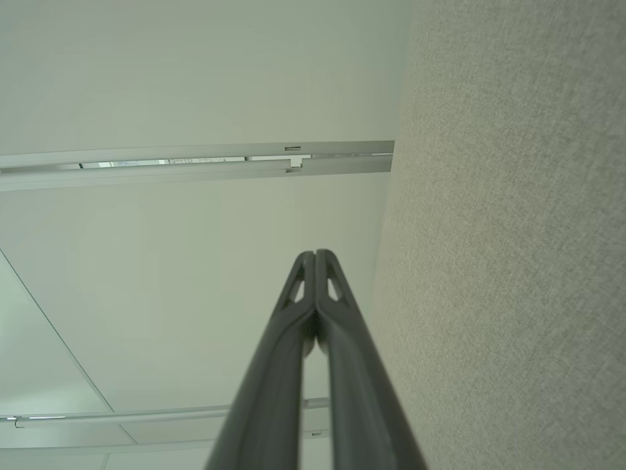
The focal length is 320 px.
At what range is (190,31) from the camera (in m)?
0.54

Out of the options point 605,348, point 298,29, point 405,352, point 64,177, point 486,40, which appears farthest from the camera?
point 64,177

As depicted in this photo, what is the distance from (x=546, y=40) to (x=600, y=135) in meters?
0.06

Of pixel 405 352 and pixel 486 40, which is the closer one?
pixel 486 40

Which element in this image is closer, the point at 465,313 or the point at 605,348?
the point at 605,348

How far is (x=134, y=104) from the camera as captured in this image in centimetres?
58.2

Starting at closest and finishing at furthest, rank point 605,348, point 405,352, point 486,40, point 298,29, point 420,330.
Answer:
point 605,348 → point 486,40 → point 420,330 → point 405,352 → point 298,29

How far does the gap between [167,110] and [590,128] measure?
2.074 ft

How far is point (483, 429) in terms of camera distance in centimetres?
21.1

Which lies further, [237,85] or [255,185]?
[255,185]

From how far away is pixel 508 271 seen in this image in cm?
18.5

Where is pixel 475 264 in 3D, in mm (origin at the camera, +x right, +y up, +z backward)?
(108, -19, -217)

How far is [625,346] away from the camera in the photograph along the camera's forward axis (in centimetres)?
12.2

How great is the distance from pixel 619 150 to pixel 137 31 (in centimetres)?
65.9

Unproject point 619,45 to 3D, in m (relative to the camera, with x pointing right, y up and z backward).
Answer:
(0.119, 0.073, -0.121)

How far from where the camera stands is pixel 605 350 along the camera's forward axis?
0.13 metres

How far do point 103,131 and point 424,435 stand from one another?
0.70 metres

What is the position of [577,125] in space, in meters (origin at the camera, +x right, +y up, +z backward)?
(0.116, 0.048, -0.141)

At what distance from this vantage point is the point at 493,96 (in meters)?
0.20

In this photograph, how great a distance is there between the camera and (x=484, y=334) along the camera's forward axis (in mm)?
208

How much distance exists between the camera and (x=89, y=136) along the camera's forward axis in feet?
1.97

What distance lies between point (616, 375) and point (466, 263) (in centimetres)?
10.9

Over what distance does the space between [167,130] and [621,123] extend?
0.65 meters
